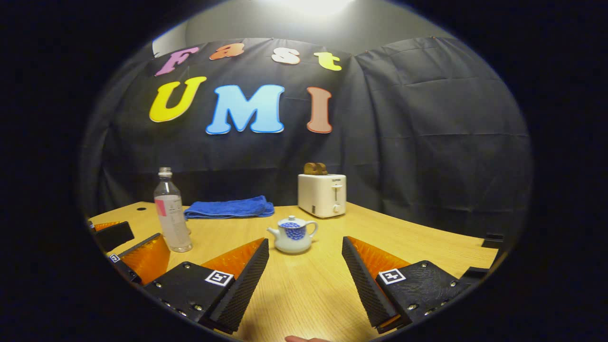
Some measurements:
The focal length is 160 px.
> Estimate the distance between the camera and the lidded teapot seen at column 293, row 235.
The depth is 286 millimeters.
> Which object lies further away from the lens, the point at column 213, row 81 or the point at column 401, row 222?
The point at column 213, row 81 is the farther one.
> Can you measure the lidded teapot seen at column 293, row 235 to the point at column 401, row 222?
Close to 381 millimeters.
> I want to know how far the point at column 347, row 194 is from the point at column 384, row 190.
About 214 millimeters.
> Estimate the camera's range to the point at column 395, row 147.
Depth: 723 millimeters.
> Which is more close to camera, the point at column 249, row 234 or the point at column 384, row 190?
That's the point at column 249, row 234.
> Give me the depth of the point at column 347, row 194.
About 834 millimeters.
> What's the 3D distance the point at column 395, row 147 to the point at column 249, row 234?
827 millimeters or so.
